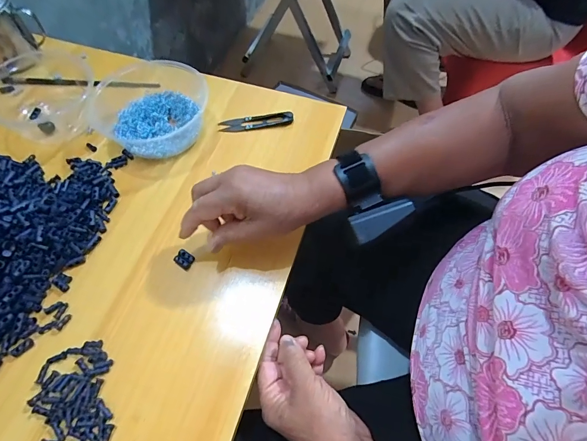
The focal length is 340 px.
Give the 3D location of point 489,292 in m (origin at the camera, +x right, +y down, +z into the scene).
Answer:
(0.144, 0.053, 0.248)

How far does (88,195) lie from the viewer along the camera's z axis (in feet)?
1.293

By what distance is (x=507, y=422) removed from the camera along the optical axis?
0.632ft

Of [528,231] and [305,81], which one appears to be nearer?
[528,231]

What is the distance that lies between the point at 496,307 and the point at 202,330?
0.851 feet

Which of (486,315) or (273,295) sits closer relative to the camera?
(486,315)

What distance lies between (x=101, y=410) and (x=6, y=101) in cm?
45.1

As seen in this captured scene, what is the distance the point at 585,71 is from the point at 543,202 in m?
0.102

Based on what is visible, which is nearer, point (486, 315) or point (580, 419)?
point (580, 419)

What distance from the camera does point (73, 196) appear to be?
15.29 inches

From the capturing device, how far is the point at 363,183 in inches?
12.76

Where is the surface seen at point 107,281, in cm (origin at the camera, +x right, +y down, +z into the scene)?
(-19.6, 6.4, 35.6)

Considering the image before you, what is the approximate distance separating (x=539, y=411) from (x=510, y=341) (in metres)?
0.038

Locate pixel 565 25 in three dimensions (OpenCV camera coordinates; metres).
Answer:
(0.633, -0.454, 0.786)

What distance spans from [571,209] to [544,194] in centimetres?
2.3

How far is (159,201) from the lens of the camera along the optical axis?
412 mm

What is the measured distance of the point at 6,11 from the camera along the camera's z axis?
47.1 centimetres

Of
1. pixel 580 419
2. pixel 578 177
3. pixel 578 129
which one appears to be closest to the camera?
pixel 580 419

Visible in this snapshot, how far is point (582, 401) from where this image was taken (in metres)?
0.172

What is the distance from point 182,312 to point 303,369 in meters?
0.134

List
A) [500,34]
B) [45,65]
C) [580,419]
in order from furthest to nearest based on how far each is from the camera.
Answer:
[500,34]
[45,65]
[580,419]

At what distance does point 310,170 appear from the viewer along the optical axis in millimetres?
341

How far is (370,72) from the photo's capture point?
134.3 cm
